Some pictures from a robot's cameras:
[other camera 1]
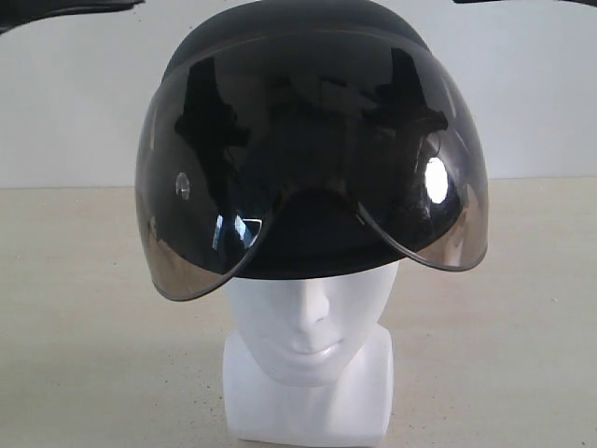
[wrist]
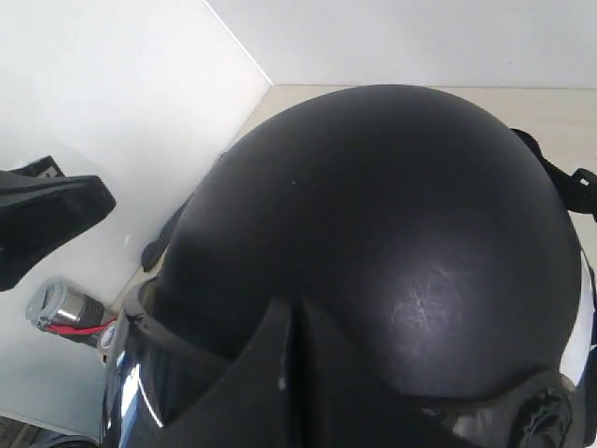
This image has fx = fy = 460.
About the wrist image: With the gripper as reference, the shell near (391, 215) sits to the right.
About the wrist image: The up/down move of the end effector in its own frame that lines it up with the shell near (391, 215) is 0.016 meters up.
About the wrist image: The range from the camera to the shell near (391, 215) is 0.152 meters.
